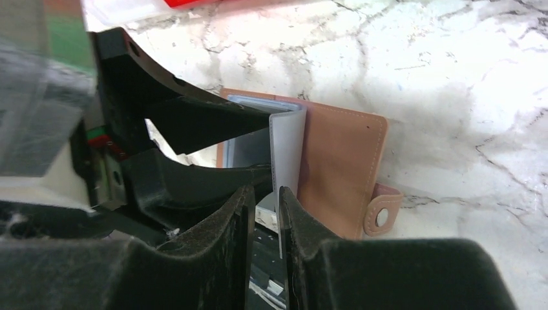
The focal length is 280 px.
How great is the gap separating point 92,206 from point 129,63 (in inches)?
2.61

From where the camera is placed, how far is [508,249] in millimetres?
158

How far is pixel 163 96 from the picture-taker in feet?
0.50

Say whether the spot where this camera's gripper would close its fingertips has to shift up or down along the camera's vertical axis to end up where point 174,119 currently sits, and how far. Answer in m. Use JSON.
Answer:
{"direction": "up", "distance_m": 0.041}

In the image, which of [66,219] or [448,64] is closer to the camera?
[66,219]

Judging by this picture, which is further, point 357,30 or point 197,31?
point 197,31

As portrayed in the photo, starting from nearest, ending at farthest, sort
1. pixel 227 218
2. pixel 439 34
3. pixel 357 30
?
1. pixel 227 218
2. pixel 439 34
3. pixel 357 30

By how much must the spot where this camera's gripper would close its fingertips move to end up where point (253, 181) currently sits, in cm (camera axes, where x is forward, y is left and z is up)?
(1.4, 0.8, 0.5)

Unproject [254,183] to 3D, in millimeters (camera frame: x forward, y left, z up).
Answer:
(165, 12, -16)

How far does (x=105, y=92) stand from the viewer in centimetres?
11.4

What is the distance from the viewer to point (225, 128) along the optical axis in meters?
0.20

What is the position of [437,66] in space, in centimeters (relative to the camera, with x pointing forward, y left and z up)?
(16.1, -9.4, 5.2)

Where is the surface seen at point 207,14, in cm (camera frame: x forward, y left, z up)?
(25.5, 6.2, 13.0)

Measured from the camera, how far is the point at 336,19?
18.9 centimetres

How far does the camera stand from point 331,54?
0.20m

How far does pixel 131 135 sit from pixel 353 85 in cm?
14.1

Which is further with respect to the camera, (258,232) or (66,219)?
(258,232)

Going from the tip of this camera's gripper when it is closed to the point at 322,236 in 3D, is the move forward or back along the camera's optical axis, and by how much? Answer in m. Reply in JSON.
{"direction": "back", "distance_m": 0.067}

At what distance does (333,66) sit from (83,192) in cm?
16.5

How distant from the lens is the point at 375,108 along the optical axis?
18.6 cm

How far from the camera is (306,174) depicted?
210 mm

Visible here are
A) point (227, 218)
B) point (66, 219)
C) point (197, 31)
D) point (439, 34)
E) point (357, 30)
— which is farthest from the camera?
point (197, 31)

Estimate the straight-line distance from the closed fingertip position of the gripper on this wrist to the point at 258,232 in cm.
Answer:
13.5

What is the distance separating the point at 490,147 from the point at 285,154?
11.9cm

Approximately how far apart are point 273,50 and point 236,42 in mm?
40

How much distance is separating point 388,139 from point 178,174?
5.33 inches

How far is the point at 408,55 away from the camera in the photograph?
16.9 cm
